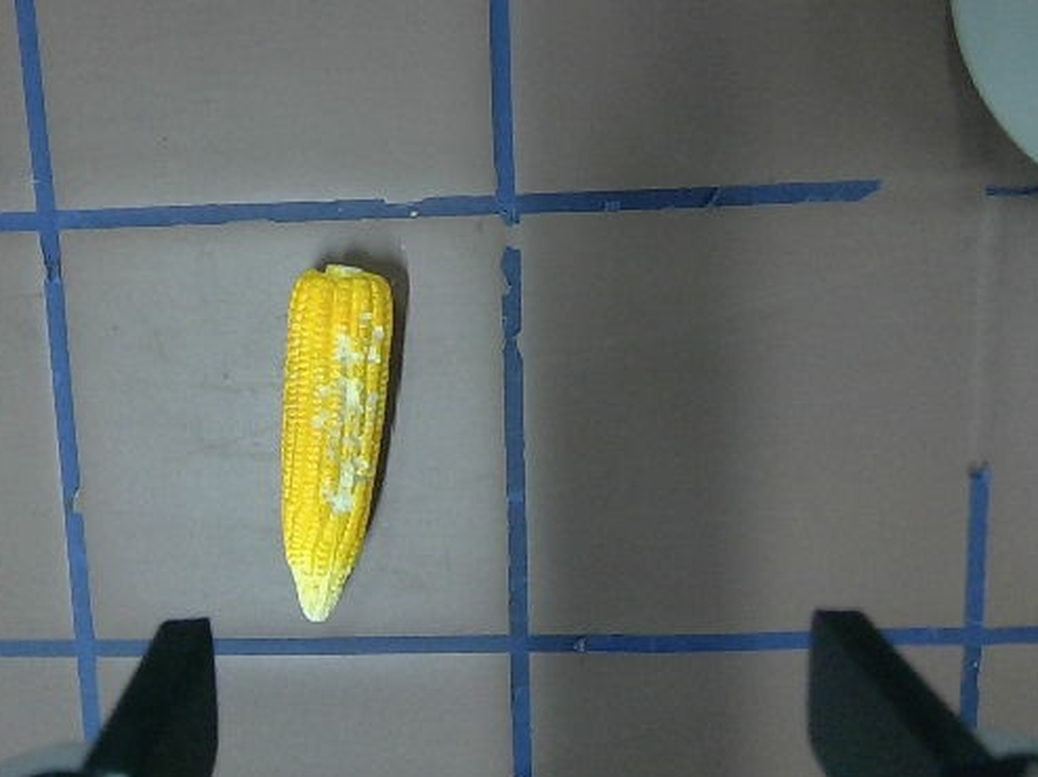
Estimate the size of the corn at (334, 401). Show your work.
Actual span ≈ 18.4 cm
Opposite edges: (322, 621), (343, 266)
Span in the image = √((343 − 322)² + (621 − 266)²) = 356 px
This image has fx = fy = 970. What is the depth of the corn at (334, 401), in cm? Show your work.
Distance from the camera = focal length × actual span ÷ span in the image = 970 × 18.4 ÷ 356 = 50.1 cm
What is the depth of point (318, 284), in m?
0.466
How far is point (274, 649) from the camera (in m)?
0.533
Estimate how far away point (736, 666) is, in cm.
52.2
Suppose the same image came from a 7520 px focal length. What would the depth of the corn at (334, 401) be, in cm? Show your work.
Distance from the camera = focal length × actual span ÷ span in the image = 7520 × 18.4 ÷ 356 = 388.7 cm
